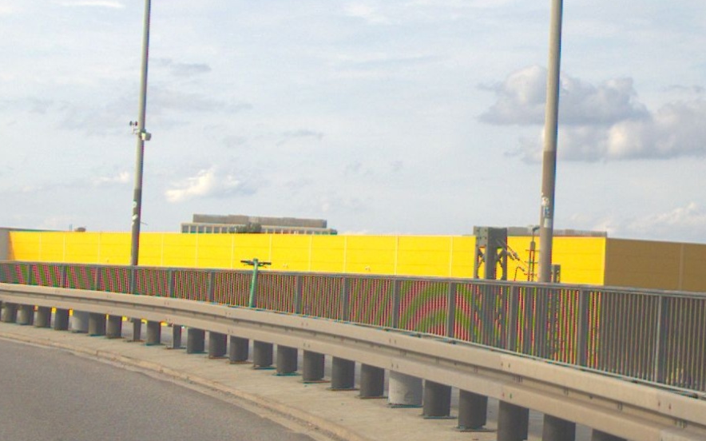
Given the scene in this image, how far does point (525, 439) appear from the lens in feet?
61.5

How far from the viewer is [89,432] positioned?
2065 cm

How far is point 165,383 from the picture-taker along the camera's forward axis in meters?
27.4

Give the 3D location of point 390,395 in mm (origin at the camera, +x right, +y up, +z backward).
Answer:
(334, -1512, -23879)

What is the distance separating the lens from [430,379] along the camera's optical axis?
2261cm

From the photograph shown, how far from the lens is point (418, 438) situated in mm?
19738

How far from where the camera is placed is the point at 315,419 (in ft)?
73.8

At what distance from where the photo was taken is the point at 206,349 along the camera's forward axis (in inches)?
1333

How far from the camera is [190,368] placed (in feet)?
98.9

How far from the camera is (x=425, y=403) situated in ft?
74.7
